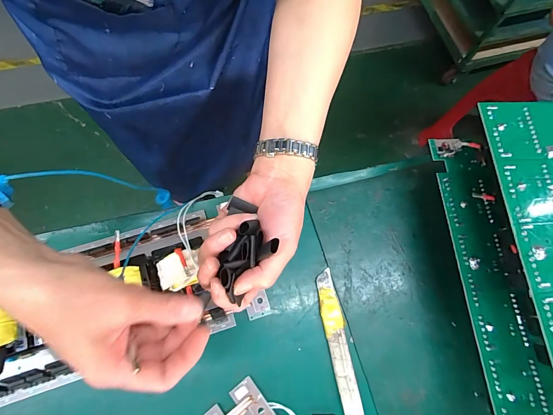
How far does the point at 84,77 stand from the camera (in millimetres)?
457

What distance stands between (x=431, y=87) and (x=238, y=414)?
1486 millimetres

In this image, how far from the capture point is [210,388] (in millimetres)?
325

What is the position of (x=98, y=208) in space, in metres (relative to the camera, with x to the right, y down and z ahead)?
(-0.647, 0.005, 1.129)

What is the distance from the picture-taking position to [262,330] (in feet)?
1.138

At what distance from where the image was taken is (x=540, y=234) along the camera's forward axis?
0.288 m

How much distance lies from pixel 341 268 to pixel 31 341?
12.72 inches

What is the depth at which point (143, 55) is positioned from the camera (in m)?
0.435

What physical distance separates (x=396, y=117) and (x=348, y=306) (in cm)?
127.7

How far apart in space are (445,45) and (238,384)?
5.224ft

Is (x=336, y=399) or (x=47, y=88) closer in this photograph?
(x=336, y=399)

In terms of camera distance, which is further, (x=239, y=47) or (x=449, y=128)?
(x=449, y=128)

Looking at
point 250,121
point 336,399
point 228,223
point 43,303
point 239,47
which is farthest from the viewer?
point 250,121

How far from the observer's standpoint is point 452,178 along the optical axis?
0.351m

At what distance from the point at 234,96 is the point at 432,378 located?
530 millimetres

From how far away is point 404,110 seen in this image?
1.455 metres

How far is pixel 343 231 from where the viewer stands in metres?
0.388

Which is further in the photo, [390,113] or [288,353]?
[390,113]

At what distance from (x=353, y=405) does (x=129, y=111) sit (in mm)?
508

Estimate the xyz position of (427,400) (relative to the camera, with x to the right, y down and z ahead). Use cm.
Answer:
(15.7, 20.1, 33.2)

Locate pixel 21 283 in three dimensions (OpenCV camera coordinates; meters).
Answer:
(-0.146, 0.043, 0.176)

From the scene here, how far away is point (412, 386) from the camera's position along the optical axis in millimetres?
336

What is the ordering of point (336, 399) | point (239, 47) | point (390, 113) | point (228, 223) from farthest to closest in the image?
point (390, 113) → point (239, 47) → point (336, 399) → point (228, 223)
